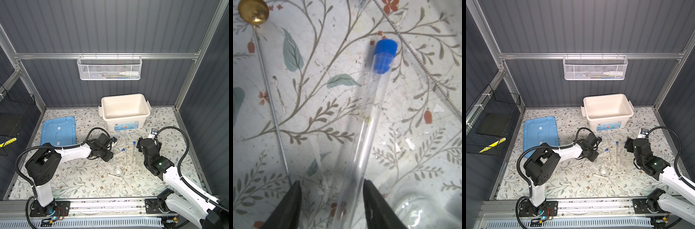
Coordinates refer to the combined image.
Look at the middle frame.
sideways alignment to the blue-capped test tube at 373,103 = right: 3 centimeters
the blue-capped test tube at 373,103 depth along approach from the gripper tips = 4 centimeters
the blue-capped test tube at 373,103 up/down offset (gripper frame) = up: 5 centimeters
